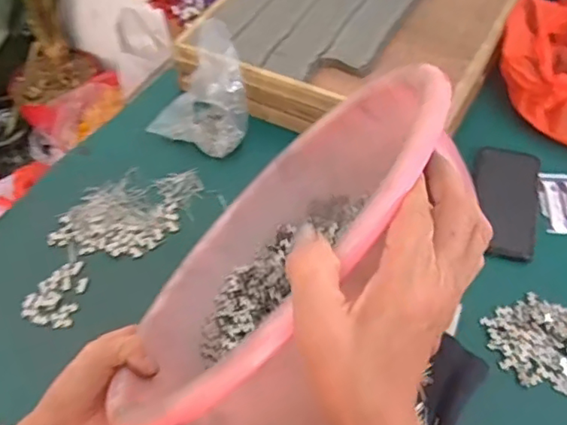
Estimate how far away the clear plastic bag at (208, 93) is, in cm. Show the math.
Edge pixels: (222, 21), (160, 135)
True size across the view ≈ 17.1 cm
Apparent size = √((222 − 160)² + (135 − 21)²) = 130 px
Focal length ≈ 600 px
Distance = focal length × true size / apparent size = 600 × 17.1 / 130 = 78.9 cm
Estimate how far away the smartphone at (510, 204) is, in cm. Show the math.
Edge pixels: (508, 149), (504, 258)
True size across the view ≈ 13.1 cm
Apparent size = √((508 − 504)² + (258 − 149)²) = 109 px
Distance = focal length × true size / apparent size = 600 × 13.1 / 109 = 72.1 cm
